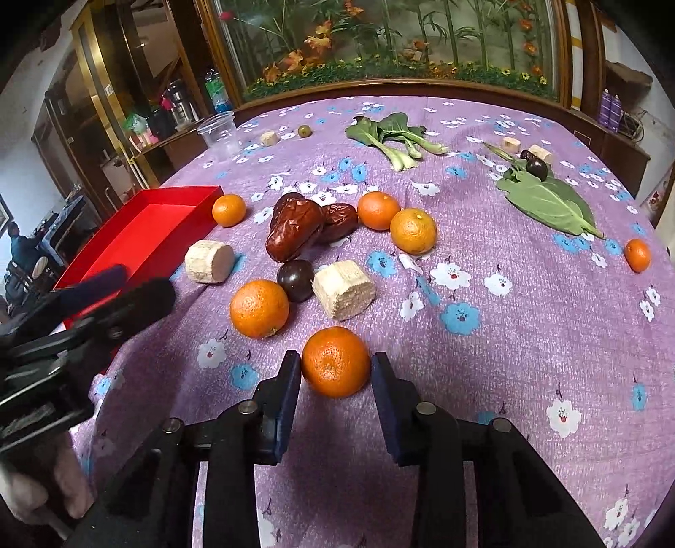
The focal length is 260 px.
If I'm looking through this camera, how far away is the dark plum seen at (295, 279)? 6.3 in.
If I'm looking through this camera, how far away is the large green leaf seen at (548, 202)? 6.9 in.
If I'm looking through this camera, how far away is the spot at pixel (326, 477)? 4.0 in.
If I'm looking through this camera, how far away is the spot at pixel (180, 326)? 7.0 in.
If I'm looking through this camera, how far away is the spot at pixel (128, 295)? 3.3 in.
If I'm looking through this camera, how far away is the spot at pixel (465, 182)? 8.5 in.
